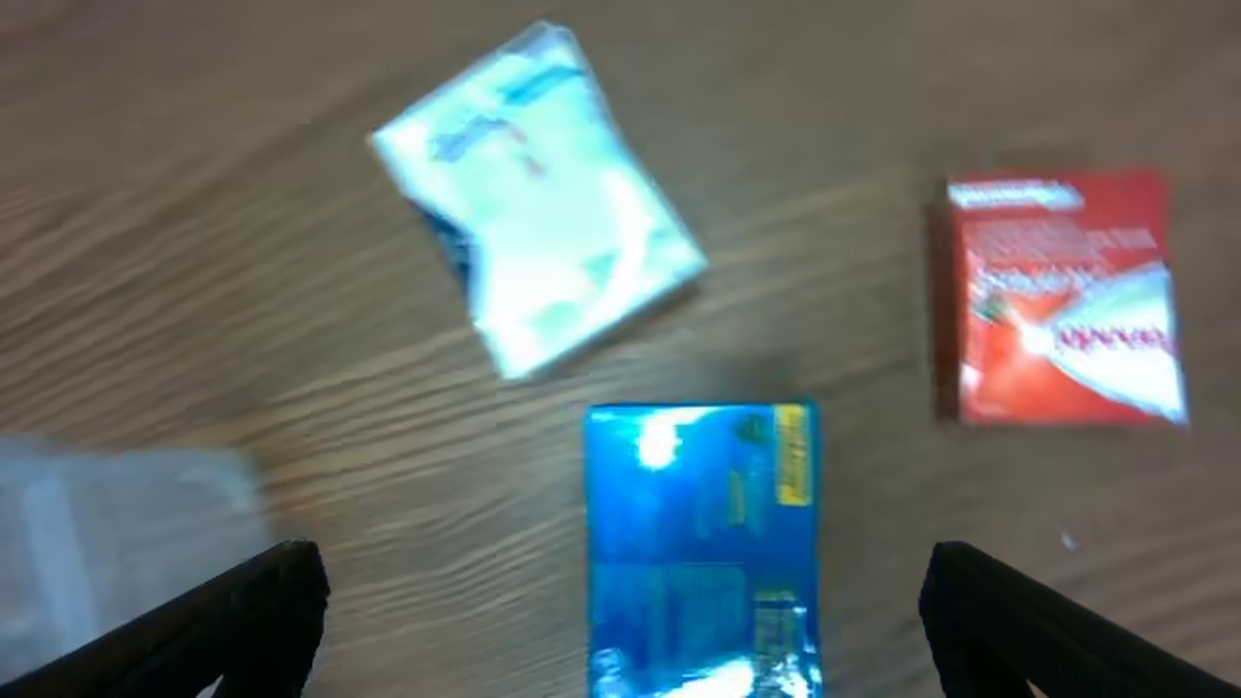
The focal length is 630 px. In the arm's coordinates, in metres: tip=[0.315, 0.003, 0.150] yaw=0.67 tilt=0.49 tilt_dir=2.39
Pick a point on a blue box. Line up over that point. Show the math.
Blue box: pixel (700, 468)
Going straight down, the gripper lands at: (647, 465)
Offset right in the image ≈ 0.019 m
Offset up in the image ≈ -0.001 m
Image right, in the arm's axes = (cos(yaw), sin(yaw)) = (cos(0.67), sin(0.67)) = (0.784, 0.621)
Image up, in the arm's axes = (-sin(yaw), cos(yaw)) = (-0.621, 0.784)
Move = offset right · image right + offset up · image up = 0.019 · (0.784, 0.621) + (-0.001) · (-0.621, 0.784) = (0.016, 0.011) m
Goal = tip + move = (0.315, 0.003) + (0.016, 0.011) = (0.331, 0.014) m
Length of the move = √(0.016² + 0.011²) = 0.019 m
Lined up to begin with (within 0.02 m)? 0.019 < 0.02, so yes
